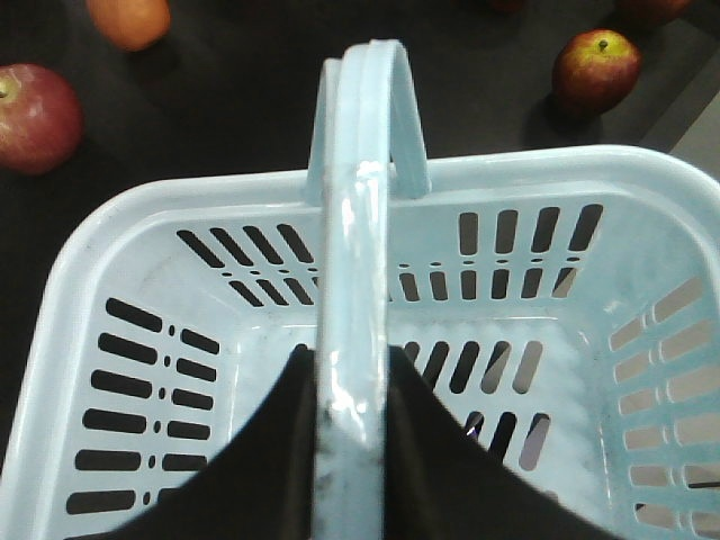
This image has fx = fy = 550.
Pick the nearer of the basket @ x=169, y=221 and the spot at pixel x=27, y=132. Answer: the basket @ x=169, y=221
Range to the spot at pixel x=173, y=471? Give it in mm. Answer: about 299 mm
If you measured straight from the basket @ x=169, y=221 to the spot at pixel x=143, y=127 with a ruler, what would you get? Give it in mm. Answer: about 337 mm
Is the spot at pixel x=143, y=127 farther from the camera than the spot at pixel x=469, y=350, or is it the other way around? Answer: the spot at pixel x=143, y=127
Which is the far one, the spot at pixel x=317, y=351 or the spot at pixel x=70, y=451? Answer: the spot at pixel x=70, y=451
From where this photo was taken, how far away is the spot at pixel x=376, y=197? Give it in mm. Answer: about 114 mm
